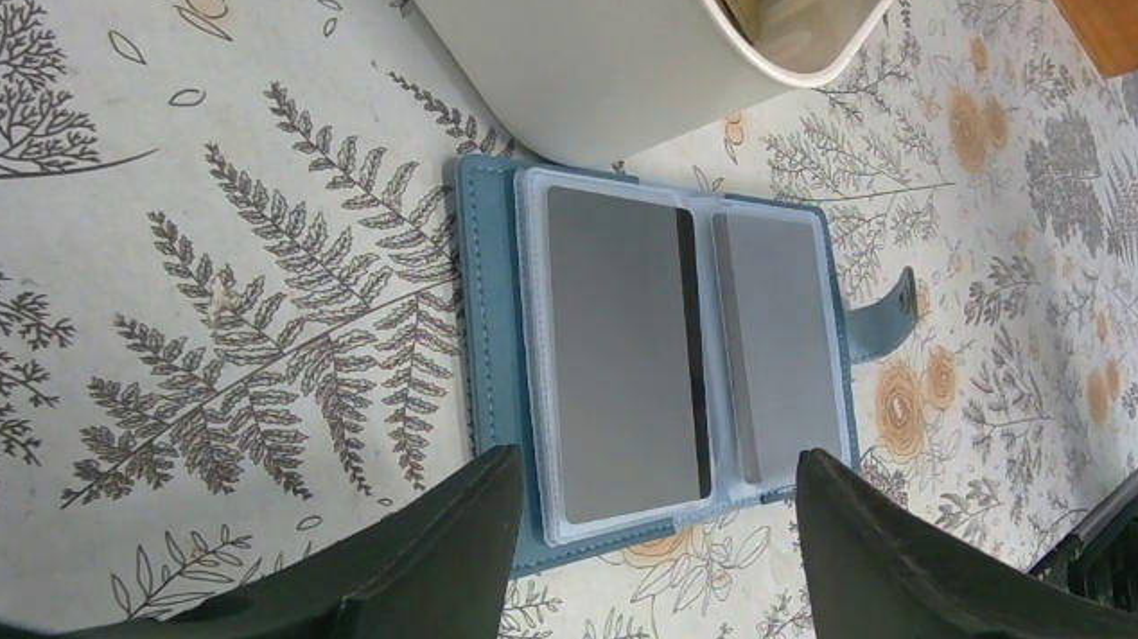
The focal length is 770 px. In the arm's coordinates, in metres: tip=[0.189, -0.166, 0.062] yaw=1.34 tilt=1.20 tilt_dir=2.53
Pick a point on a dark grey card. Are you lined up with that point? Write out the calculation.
Dark grey card: pixel (627, 352)
Going straight down, the gripper lands at: (500, 465)
Offset right in the image ≈ 0.031 m
Offset up in the image ≈ 0.031 m
Image right, in the arm's axes = (cos(yaw), sin(yaw)) = (cos(1.34), sin(1.34)) = (0.229, 0.973)
Image up, in the arm's axes = (-sin(yaw), cos(yaw)) = (-0.973, 0.229)
Move = offset right × image right + offset up × image up = 0.031 × (0.229, 0.973) + 0.031 × (-0.973, 0.229) = (-0.023, 0.037) m
New position = tip + move = (0.189, -0.166) + (-0.023, 0.037) = (0.166, -0.129) m
Length of the move = √((-0.023)² + 0.037²) = 0.044 m
Lined up (within 0.02 m)? 0.044 ≥ 0.02, so no
